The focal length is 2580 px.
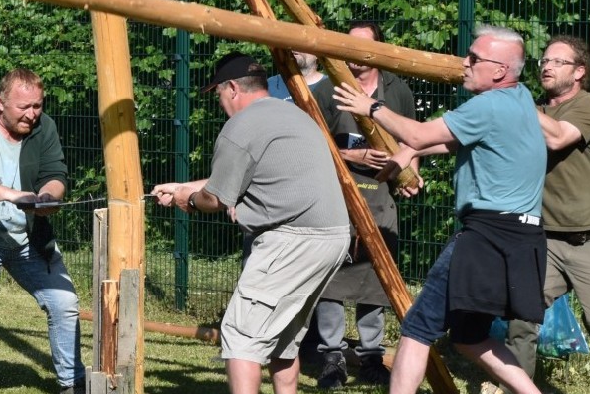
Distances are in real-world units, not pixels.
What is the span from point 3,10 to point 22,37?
1.05 ft

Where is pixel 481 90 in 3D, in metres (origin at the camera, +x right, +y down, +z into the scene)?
(0.83, -0.48, 11.49)

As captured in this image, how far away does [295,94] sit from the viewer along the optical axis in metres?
12.6

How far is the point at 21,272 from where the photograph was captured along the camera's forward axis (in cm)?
1358

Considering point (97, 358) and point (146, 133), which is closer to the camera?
point (97, 358)

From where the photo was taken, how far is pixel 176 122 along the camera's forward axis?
19.1m

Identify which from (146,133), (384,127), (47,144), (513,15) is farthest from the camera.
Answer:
(146,133)

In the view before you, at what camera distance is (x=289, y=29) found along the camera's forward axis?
11.5m

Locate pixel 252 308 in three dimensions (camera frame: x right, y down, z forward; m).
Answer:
(-0.19, 0.50, 11.47)

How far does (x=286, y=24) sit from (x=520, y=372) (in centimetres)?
190

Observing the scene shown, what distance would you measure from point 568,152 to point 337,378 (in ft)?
7.49

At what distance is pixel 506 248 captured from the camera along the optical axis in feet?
37.1

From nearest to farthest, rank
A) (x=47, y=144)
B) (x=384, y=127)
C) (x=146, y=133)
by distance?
1. (x=384, y=127)
2. (x=47, y=144)
3. (x=146, y=133)

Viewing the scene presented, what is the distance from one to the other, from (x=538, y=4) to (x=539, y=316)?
5.16 meters

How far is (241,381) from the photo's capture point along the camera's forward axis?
11.4 m

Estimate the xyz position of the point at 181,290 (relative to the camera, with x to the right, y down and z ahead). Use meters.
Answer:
(-0.85, 0.69, 19.23)

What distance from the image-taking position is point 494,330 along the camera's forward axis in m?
14.0

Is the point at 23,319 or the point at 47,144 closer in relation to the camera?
the point at 47,144

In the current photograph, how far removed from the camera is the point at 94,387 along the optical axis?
12.6 metres

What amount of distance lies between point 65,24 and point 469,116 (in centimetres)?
986

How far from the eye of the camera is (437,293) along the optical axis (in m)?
11.7

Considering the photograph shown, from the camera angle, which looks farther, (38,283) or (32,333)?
(32,333)

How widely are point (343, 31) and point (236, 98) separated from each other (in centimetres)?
577
